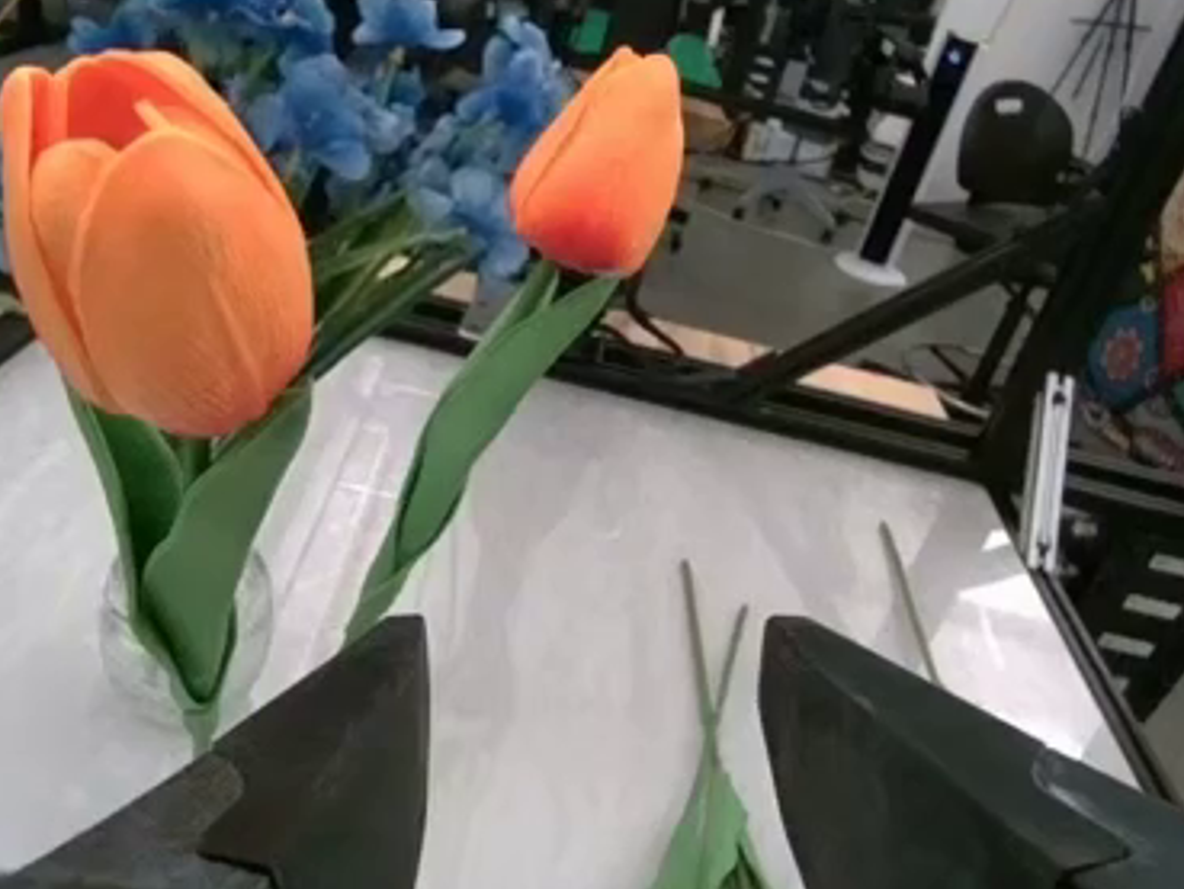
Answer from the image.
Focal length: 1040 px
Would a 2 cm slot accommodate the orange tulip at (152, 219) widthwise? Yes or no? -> No
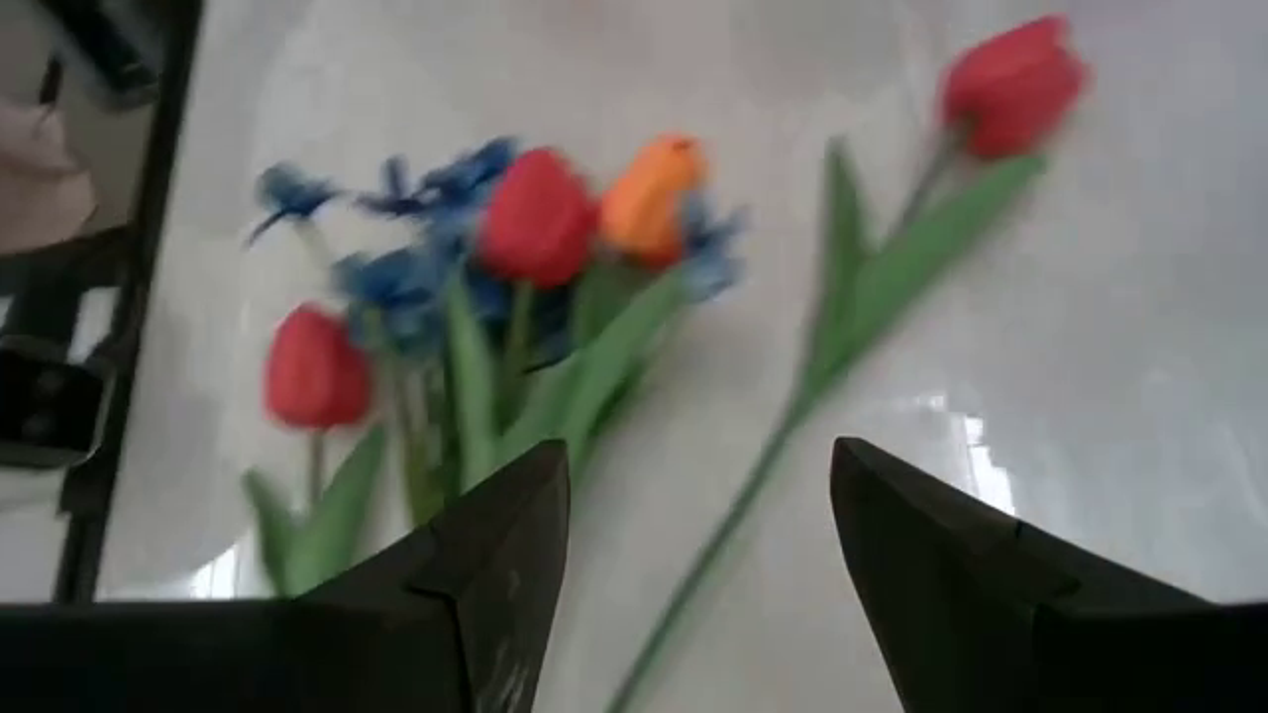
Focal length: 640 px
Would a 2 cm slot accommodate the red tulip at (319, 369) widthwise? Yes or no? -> No
